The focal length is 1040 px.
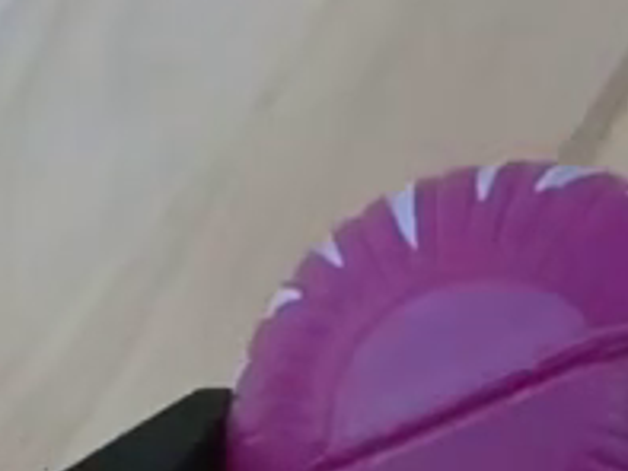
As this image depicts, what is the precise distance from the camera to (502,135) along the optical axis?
17.7cm

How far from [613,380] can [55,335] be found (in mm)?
127

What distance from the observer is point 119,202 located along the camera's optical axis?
0.604ft

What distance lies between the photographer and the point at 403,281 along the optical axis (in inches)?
3.60

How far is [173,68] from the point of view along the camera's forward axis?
18.0cm

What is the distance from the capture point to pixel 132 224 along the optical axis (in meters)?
0.184

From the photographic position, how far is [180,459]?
0.087m

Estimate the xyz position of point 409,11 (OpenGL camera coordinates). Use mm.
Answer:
(17, 38, -176)

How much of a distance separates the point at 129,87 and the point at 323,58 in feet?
0.111

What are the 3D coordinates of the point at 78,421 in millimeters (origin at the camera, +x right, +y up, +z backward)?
(-42, -34, -190)

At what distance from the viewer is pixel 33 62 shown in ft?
0.598

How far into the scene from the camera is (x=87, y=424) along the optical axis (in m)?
0.190

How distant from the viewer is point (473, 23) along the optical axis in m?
0.175

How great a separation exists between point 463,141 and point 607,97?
0.085ft

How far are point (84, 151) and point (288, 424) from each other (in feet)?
0.342

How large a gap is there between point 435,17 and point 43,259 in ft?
0.264

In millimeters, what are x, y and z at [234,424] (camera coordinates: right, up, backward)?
(-7, -18, -97)
